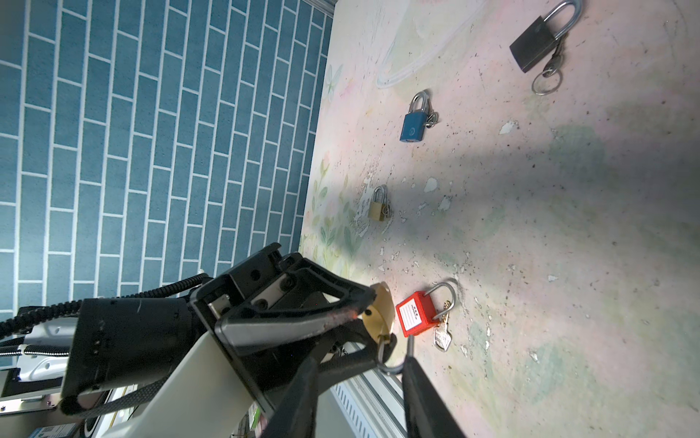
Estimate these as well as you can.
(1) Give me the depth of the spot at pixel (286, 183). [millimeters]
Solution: 767 millimeters
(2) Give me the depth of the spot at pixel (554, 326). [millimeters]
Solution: 195 millimeters
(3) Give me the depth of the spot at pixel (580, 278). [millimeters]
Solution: 184 millimeters
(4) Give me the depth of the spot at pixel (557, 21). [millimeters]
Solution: 215 millimeters
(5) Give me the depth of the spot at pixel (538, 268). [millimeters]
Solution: 208 millimeters
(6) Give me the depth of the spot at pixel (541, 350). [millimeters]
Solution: 200 millimeters
